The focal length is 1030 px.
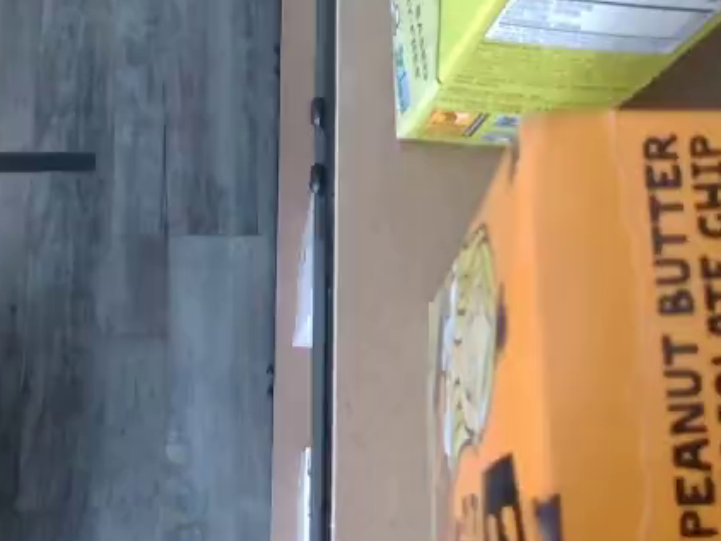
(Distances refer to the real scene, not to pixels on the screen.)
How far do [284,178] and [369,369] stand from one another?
0.657 meters

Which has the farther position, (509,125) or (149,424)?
(149,424)

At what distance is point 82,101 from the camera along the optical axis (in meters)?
0.973

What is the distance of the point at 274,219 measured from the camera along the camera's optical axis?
96.3cm

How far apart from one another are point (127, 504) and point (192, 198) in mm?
276

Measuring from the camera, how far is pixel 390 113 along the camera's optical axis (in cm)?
27.4

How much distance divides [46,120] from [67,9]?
0.111 meters

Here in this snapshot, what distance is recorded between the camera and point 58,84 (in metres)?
0.975

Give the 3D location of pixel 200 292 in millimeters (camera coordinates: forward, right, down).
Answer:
(945, -144, 20)

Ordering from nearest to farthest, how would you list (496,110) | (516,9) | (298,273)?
(516,9) → (496,110) → (298,273)

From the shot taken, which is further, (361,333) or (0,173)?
(0,173)

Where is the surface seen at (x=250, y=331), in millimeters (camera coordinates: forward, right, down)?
(942, -99, 56)

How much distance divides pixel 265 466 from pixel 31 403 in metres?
0.207

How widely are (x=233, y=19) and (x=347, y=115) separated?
0.764 metres

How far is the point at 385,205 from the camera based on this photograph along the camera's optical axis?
26.9cm

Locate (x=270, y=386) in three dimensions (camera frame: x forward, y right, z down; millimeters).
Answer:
(931, -80, 104)

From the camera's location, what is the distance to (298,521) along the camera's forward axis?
801mm

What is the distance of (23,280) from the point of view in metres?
0.936

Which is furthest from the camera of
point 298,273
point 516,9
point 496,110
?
point 298,273

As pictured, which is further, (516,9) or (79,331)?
(79,331)

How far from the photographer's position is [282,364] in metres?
0.860

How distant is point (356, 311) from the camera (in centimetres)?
26.3

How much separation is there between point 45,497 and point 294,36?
1.480ft
